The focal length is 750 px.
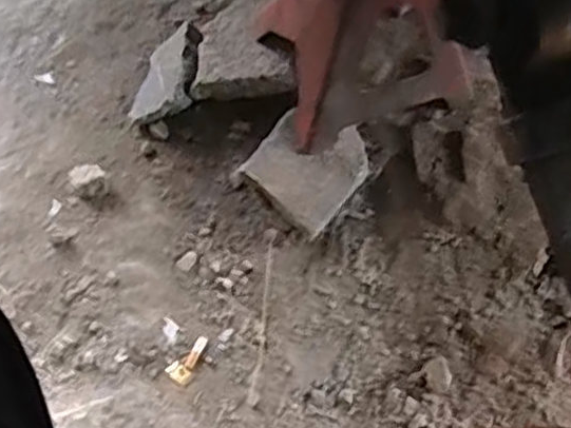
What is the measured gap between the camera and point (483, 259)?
67.5cm

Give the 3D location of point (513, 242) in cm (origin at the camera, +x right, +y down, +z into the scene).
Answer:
(20.6, 2.6, 67.4)

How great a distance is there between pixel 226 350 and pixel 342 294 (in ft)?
0.389

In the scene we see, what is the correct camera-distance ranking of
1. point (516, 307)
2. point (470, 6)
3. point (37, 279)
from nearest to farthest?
point (470, 6) → point (516, 307) → point (37, 279)

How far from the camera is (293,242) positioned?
724 millimetres

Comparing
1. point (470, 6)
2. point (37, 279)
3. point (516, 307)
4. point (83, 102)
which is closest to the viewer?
point (470, 6)

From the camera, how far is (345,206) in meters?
0.724

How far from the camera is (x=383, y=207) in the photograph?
720 mm

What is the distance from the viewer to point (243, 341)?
2.287 ft

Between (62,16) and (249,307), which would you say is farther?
(62,16)

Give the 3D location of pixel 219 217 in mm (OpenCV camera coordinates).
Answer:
(-65, 4, 748)

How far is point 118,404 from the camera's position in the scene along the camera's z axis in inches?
26.82

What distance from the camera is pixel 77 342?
2.335 feet

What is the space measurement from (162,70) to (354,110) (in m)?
0.222

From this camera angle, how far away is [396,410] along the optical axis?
0.648m

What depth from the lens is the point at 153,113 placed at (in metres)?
0.769

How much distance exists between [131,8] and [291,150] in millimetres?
274

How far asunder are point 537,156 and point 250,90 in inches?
16.10

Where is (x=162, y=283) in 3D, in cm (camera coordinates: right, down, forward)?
(-11.7, 6.6, 72.3)

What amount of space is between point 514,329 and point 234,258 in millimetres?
267

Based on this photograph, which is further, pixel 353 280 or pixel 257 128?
pixel 257 128

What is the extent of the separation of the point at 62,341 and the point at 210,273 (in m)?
0.151

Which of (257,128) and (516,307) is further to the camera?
(257,128)
